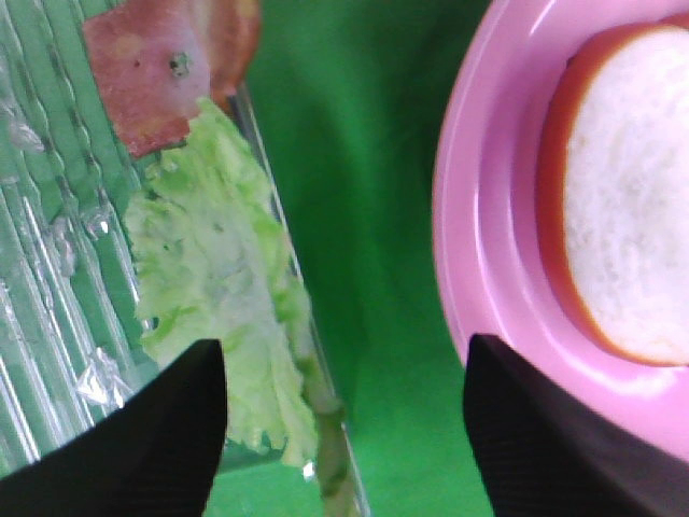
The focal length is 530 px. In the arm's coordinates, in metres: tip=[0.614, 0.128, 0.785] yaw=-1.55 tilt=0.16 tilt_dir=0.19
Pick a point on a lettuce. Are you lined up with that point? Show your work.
Lettuce: at (207, 236)
Going straight down, the gripper lands at: (343, 300)
Offset right in the picture ≈ -0.043 m
Offset up in the picture ≈ 0.021 m
Picture right, in the arm's axes = (cos(yaw), sin(yaw)) = (cos(-1.55), sin(-1.55)) = (0.021, -1.000)
Picture up, in the arm's axes = (-sin(yaw), cos(yaw)) = (1.000, 0.021)
Move = offset right × picture right + offset up × picture up = -0.043 × (0.021, -1.000) + 0.021 × (1.000, 0.021) = (0.020, 0.043) m
New position = tip + move = (0.614, 0.128) + (0.020, 0.043) = (0.634, 0.171) m
Distance to move = √(0.020² + 0.043²) = 0.047 m
Lined up (within 0.02 m)? 0.047 ≥ 0.02, so no
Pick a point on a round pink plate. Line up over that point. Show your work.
Round pink plate: at (491, 279)
Going straight down, the gripper lands at: (343, 300)
Offset right in the picture ≈ 0.043 m
Offset up in the picture ≈ 0.013 m
Picture right, in the arm's axes = (cos(yaw), sin(yaw)) = (cos(-1.55), sin(-1.55)) = (0.021, -1.000)
Picture up, in the arm's axes = (-sin(yaw), cos(yaw)) = (1.000, 0.021)
Move = offset right × picture right + offset up × picture up = 0.043 × (0.021, -1.000) + 0.013 × (1.000, 0.021) = (0.014, -0.043) m
New position = tip + move = (0.614, 0.128) + (0.014, -0.043) = (0.628, 0.085) m
Distance to move = √(0.014² + (-0.043)²) = 0.045 m
Lined up before moving (within 0.02 m)? 0.045 ≥ 0.02, so no
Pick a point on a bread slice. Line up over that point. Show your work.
Bread slice: at (614, 155)
Going straight down, the gripper lands at: (343, 300)
Offset right in the picture ≈ 0.070 m
Offset up in the picture ≈ 0.049 m
Picture right, in the arm's axes = (cos(yaw), sin(yaw)) = (cos(-1.55), sin(-1.55)) = (0.021, -1.000)
Picture up, in the arm's axes = (-sin(yaw), cos(yaw)) = (1.000, 0.021)
Move = offset right × picture right + offset up × picture up = 0.070 × (0.021, -1.000) + 0.049 × (1.000, 0.021) = (0.050, -0.069) m
New position = tip + move = (0.614, 0.128) + (0.050, -0.069) = (0.664, 0.059) m
Distance to move = √(0.050² + (-0.069)²) = 0.085 m
Lined up before moving (within 0.02 m)? 0.085 ≥ 0.02, so no
